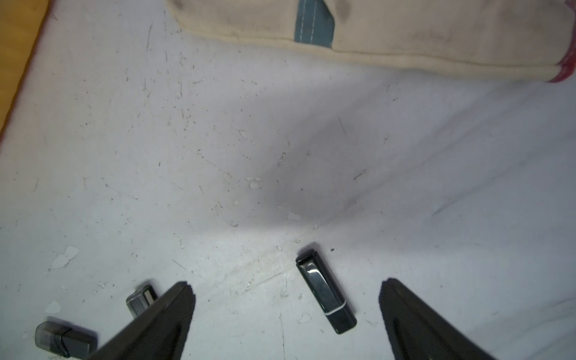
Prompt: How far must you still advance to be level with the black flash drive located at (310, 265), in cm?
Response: Approx. 3.6 centimetres.

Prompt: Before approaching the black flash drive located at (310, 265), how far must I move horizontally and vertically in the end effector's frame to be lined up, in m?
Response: 0.017 metres to the right, then 0.025 metres down.

